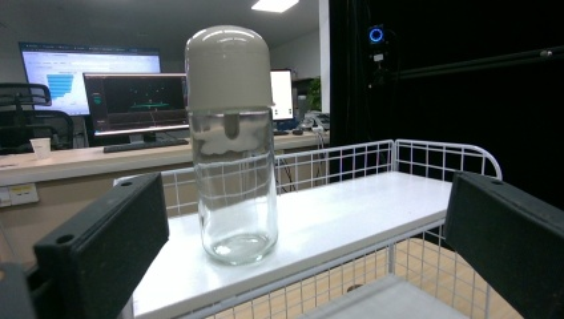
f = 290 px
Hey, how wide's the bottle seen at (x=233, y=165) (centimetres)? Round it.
Probably around 6 centimetres.
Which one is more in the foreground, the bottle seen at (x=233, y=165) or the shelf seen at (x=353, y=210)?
The nearer one is the bottle.
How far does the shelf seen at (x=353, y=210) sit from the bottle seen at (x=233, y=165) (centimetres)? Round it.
About 16 centimetres, straight-line.
